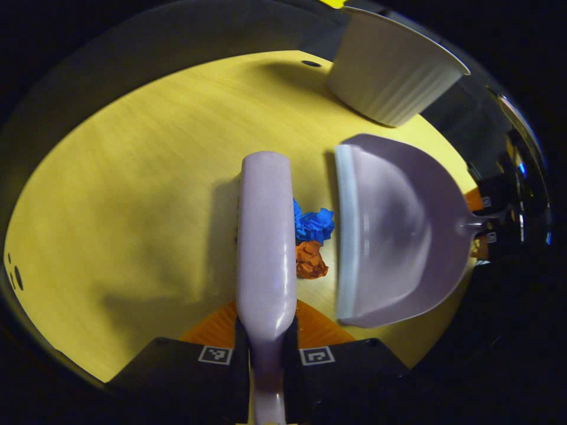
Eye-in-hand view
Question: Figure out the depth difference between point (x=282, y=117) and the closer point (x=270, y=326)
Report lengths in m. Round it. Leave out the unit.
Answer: 0.14

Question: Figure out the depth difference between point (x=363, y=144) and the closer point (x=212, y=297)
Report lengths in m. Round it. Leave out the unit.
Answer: 0.08

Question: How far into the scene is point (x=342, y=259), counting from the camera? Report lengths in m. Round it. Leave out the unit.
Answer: 0.19

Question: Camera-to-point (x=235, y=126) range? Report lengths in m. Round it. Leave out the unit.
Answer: 0.21

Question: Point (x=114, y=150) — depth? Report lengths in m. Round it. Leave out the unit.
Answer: 0.16

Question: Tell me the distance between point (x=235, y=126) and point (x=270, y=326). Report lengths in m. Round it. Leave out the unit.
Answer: 0.24

